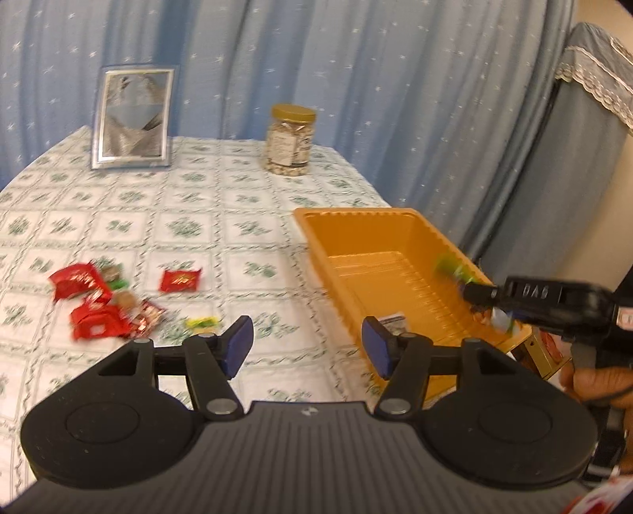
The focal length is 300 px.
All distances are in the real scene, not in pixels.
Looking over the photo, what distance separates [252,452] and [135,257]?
1.158 feet

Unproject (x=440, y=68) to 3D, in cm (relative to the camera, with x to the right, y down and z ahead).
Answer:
(42.6, -58.6, 75.7)

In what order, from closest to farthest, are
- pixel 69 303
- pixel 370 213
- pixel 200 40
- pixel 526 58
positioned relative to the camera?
pixel 69 303 < pixel 370 213 < pixel 200 40 < pixel 526 58

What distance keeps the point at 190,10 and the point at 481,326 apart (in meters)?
0.933

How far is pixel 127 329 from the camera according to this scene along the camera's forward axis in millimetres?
237

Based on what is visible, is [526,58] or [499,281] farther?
[499,281]

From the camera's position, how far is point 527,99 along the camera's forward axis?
0.886 metres

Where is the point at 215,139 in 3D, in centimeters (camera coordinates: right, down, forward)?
(-25.1, -30.1, 73.7)

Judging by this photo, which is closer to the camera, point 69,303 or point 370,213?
point 69,303

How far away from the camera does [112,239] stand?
0.343 meters

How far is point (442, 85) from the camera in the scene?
0.789 metres

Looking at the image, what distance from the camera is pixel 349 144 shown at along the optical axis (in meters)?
0.965

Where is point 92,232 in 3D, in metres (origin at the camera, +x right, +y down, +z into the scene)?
(-0.308, -0.025, 0.341)

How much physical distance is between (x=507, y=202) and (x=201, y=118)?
4.179 ft

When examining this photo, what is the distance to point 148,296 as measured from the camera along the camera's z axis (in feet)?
0.953

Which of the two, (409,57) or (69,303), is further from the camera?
(409,57)

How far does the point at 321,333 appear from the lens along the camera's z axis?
30.6cm

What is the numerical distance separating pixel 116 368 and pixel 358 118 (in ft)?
3.247

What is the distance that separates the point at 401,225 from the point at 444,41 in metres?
0.741

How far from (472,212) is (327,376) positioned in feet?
4.025

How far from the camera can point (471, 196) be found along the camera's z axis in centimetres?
116.4

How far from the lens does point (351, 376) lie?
0.268 metres

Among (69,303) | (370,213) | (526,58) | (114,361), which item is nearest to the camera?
(114,361)
